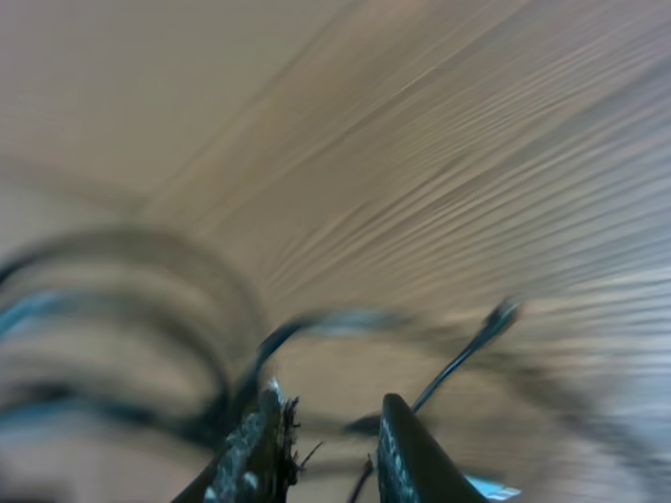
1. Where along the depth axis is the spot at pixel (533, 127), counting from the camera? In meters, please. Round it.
0.31m
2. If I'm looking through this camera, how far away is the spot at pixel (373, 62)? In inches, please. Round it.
18in
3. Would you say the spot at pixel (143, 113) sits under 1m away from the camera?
Yes
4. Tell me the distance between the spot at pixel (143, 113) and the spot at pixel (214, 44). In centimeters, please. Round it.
20cm
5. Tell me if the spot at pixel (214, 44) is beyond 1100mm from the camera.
No
